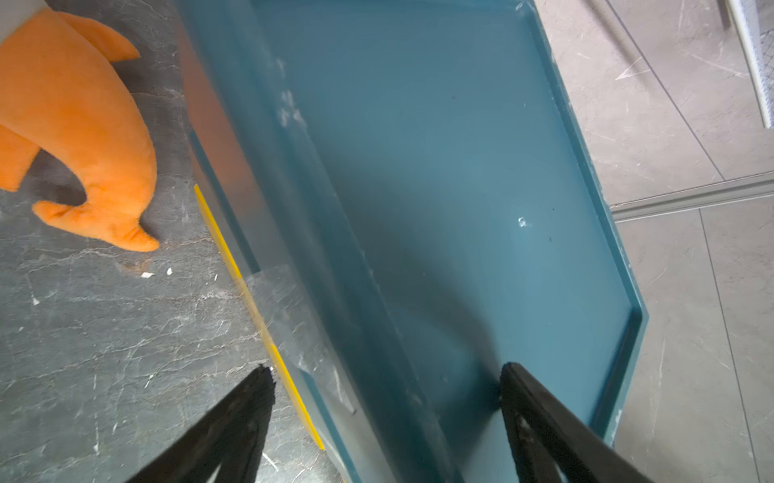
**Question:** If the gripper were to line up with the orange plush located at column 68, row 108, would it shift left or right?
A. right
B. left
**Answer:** B.

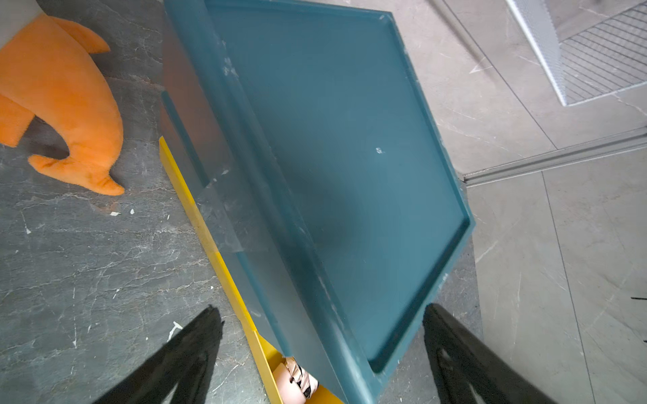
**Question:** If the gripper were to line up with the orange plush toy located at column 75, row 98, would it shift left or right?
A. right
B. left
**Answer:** B.

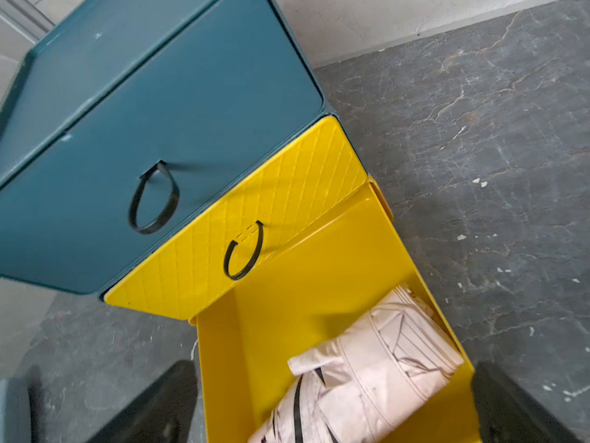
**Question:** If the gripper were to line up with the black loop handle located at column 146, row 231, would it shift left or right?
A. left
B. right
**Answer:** A.

